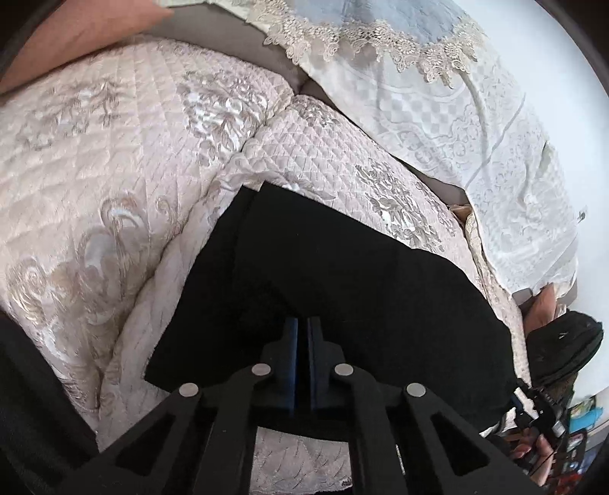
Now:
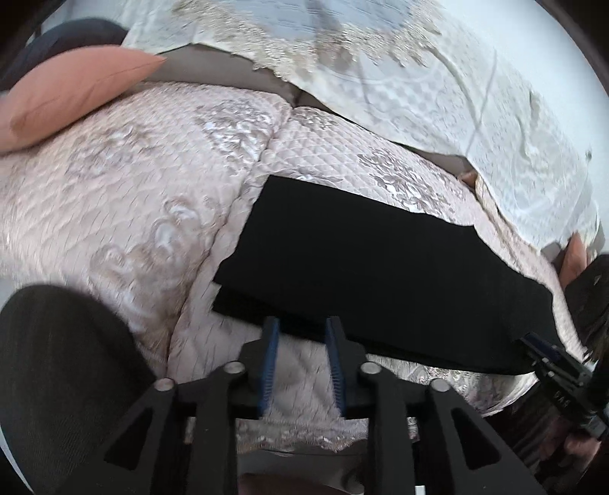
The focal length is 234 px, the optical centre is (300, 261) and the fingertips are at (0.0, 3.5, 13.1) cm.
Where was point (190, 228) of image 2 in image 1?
[132, 240]
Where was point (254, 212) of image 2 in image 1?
[218, 228]
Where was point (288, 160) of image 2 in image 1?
[275, 159]
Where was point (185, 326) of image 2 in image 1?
[116, 380]
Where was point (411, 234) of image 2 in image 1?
[401, 270]
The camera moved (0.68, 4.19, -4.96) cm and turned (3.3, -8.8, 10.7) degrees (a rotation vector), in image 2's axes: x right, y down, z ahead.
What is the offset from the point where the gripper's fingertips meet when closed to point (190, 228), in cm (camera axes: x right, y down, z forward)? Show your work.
Same point in image 1: (132, 240)
Lens distortion: too large to triangulate
Depth by eye ≈ 18.8 cm
Right of the camera ≈ -9.6 cm
Down from the camera ≈ -2.9 cm
Offset = (right, down, depth) - fingertips = (-9.6, -2.9, 18.8) - (0.0, 3.5, 13.1) = (-9.6, -6.4, 5.7) cm
If I closed now, would that point be between the fingertips? no
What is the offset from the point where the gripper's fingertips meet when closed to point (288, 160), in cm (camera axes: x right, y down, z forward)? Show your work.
Same point in image 1: (275, 159)
Lens distortion: too large to triangulate
Depth by eye ≈ 29.9 cm
Right of the camera ≈ -1.6 cm
Down from the camera ≈ -13.8 cm
Offset = (right, down, depth) - fingertips = (-1.6, -13.8, 29.9) - (0.0, 3.5, 13.1) = (-1.6, -17.3, 16.8) cm
If I closed now, would that point be between the fingertips? no
